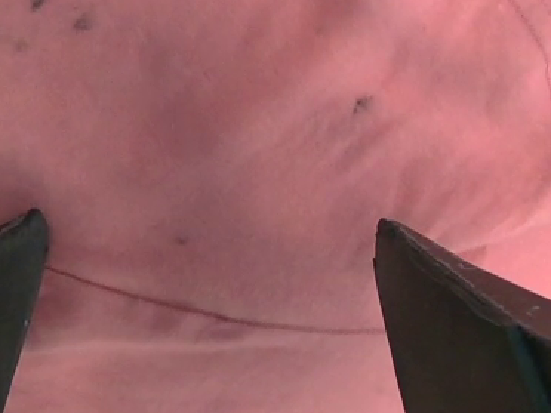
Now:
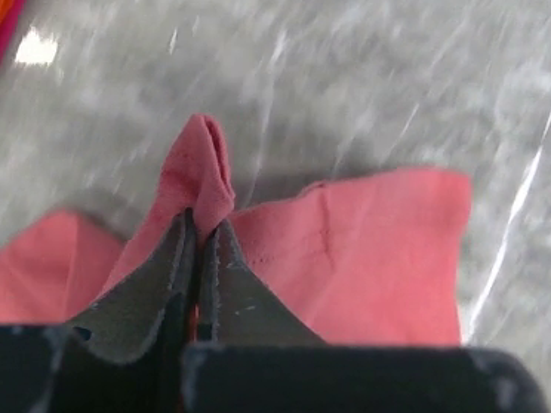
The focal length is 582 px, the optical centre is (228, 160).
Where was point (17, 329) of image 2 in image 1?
on the gripper
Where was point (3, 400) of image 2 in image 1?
on the gripper
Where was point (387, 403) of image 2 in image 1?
on the gripper
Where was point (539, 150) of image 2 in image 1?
out of view
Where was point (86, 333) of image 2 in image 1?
on the gripper
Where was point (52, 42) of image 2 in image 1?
out of view
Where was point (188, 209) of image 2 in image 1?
moved
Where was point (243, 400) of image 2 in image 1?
on the gripper
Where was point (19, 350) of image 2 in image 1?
on the gripper
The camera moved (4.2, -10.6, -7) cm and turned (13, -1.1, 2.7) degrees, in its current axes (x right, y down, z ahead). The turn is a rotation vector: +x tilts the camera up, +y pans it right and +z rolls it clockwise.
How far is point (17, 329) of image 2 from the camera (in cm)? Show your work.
Same point in image 1: it moves with the camera, so can't triangulate
Estimated depth: about 3.4 cm
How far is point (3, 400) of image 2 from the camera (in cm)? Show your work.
Same point in image 1: it moves with the camera, so can't triangulate
Estimated depth: about 3.1 cm
